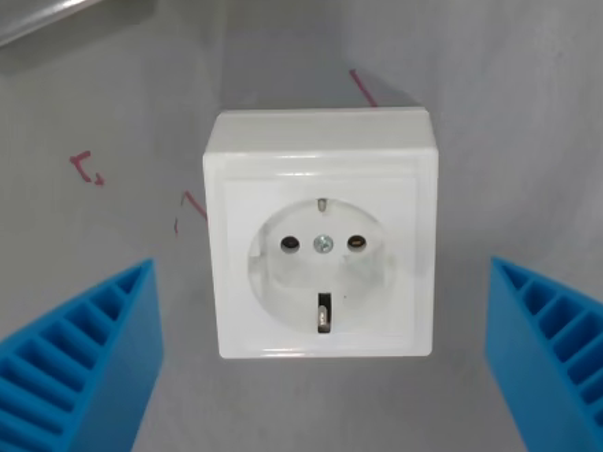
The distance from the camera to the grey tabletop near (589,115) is 10.0 in.
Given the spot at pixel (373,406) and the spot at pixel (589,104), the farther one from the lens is the spot at pixel (373,406).
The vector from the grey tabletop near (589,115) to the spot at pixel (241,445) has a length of 6.5 in.
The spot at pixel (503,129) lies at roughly 10.1 in from the camera.
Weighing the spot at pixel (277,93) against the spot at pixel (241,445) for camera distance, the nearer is the spot at pixel (277,93).
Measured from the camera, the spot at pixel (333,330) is 9.0 in away.
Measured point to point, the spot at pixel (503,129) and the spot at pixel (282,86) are 2.7 in apart.
